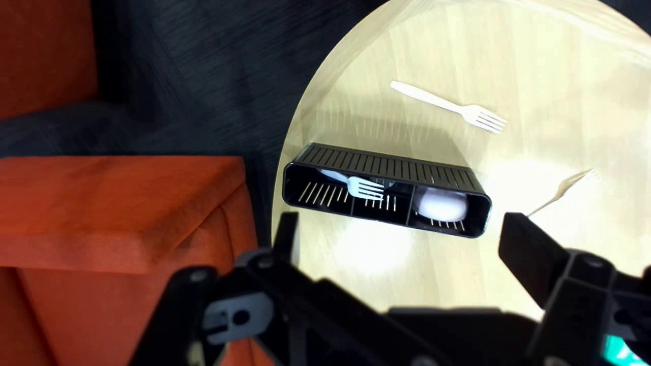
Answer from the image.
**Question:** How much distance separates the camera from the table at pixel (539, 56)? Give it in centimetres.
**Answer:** 46.9

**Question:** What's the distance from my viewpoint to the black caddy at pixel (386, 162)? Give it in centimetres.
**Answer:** 51.8

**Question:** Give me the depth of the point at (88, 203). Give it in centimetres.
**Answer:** 77.8

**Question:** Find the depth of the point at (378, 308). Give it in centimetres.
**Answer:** 66.7

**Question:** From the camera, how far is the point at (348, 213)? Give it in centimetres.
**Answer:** 48.7

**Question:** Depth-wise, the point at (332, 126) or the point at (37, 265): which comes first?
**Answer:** point at (332, 126)

